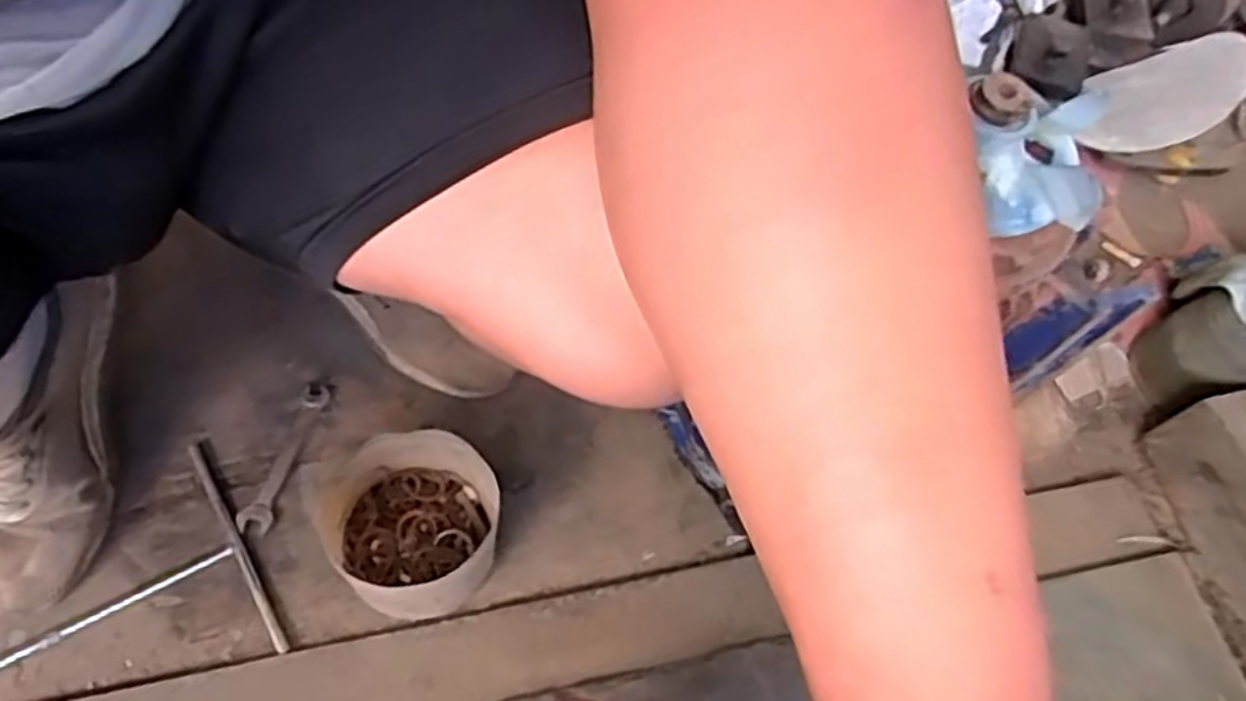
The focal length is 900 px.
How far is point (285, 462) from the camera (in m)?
0.73
